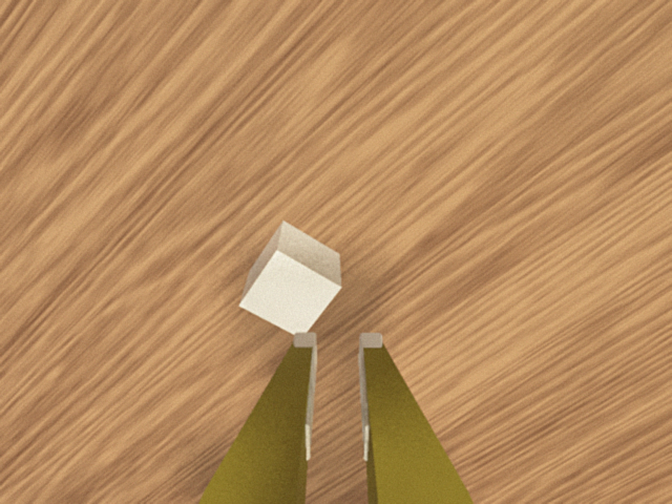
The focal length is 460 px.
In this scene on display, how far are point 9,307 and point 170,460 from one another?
107mm

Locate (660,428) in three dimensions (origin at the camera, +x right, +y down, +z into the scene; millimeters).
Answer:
(165, 90, 235)

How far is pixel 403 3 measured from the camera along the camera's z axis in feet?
0.487

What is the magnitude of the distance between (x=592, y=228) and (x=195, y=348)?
174mm

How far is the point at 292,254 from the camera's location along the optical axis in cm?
16.1

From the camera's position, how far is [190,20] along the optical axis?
14.9cm

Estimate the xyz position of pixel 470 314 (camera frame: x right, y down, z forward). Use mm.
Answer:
(59, 27, 202)

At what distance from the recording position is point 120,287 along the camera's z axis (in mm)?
192

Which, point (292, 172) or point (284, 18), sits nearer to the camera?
point (284, 18)

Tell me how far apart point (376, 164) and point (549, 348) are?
11.9cm

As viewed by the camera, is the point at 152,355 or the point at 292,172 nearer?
the point at 292,172

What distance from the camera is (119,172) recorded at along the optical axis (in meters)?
0.171

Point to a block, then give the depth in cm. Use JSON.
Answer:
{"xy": [292, 280], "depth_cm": 16.2}

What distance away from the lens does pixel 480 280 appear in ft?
0.638

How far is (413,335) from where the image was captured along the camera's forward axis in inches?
8.11

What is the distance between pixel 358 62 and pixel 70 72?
97 mm

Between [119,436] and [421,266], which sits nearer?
[421,266]

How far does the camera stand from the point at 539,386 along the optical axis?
0.221 m
